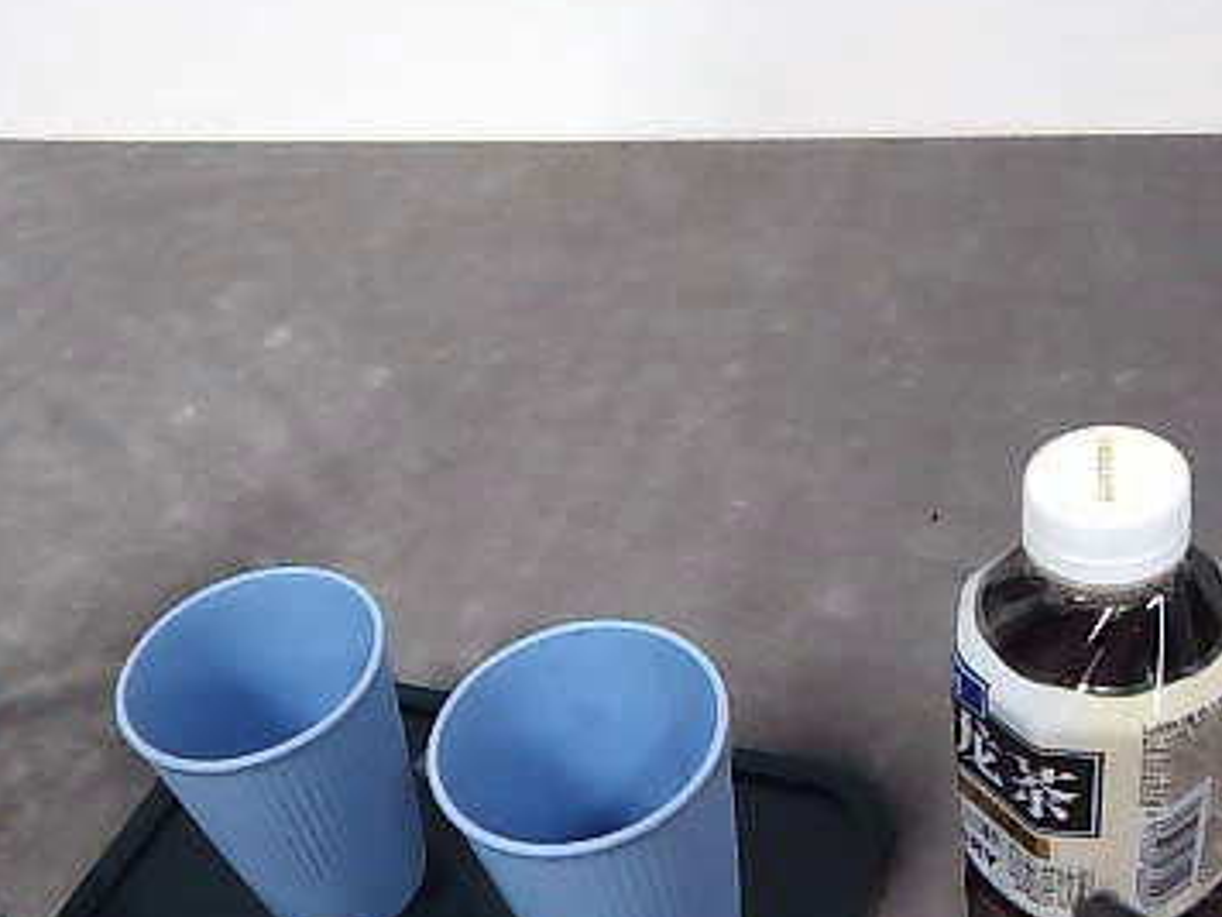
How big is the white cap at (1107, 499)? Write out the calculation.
Actual span: about 3.2 cm
Edge pixels: (1107, 427), (1107, 585)
Span in the image = 585 - 427 = 158 px
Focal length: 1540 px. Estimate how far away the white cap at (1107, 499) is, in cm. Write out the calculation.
Depth = focal length * actual span / span in the image = 1540 * 3.2 / 158 = 31.2 cm
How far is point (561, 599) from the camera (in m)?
0.612
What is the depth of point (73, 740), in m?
0.614
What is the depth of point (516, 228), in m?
0.824
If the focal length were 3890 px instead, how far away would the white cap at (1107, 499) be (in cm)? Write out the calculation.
Depth = focal length * actual span / span in the image = 3890 * 3.2 / 158 = 78.8 cm
